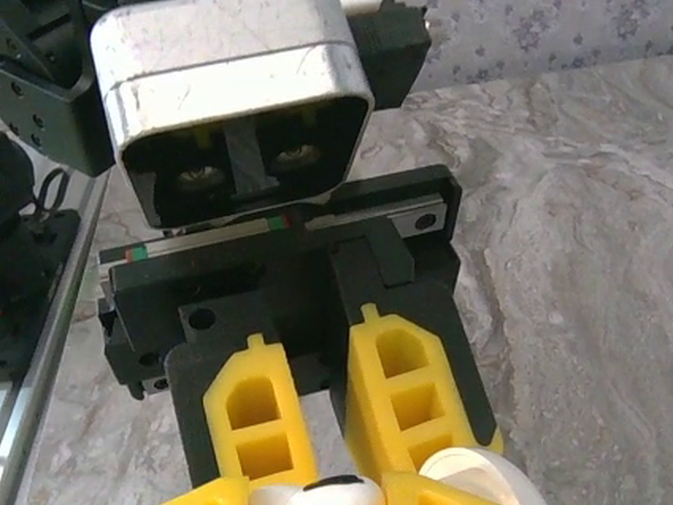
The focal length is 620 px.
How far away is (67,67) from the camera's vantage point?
213mm

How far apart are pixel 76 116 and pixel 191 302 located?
0.335 feet

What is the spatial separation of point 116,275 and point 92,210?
49.8 cm

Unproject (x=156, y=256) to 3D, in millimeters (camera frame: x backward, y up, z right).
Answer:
(-147, -1, -43)

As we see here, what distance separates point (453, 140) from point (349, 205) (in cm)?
49.1

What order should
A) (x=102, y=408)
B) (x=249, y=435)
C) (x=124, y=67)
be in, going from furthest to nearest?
(x=102, y=408)
(x=249, y=435)
(x=124, y=67)

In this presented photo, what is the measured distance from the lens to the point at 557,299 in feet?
1.502

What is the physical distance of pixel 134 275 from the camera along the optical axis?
0.469 ft

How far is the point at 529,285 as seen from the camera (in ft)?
1.543

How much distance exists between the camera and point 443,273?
17.5cm

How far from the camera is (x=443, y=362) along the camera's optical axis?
138 mm

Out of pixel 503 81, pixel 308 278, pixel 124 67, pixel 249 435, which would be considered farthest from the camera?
pixel 503 81

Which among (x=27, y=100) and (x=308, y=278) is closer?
(x=308, y=278)

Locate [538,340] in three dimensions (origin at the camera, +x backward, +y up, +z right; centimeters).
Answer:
(-43.0, -6.1, 13.9)

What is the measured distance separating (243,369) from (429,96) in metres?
0.618

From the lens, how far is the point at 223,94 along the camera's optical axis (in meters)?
0.092

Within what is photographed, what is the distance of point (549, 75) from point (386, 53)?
665 mm

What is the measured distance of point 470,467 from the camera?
108 millimetres

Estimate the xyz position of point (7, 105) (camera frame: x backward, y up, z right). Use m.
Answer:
(-0.230, 0.056, -0.125)

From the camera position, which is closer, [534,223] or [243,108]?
[243,108]

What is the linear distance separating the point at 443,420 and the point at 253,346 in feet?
0.144

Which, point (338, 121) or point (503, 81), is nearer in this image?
point (338, 121)

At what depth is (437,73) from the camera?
76.4cm
